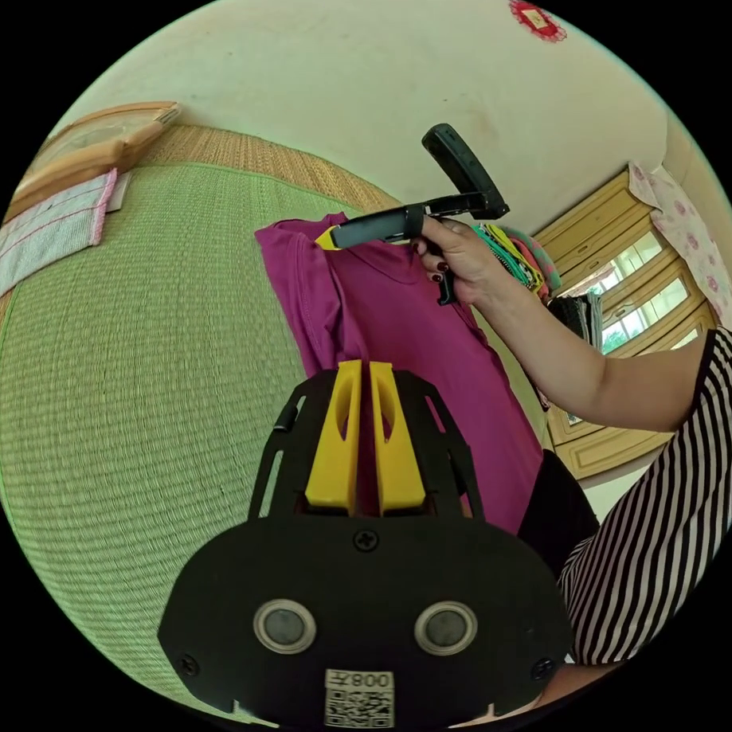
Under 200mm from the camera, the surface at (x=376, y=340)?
no

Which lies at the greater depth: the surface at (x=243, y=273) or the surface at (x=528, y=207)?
the surface at (x=528, y=207)

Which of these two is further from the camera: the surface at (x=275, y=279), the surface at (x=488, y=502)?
the surface at (x=488, y=502)

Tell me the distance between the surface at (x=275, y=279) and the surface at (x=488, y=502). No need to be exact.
463mm

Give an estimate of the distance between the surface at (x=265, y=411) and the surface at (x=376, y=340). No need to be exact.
178mm

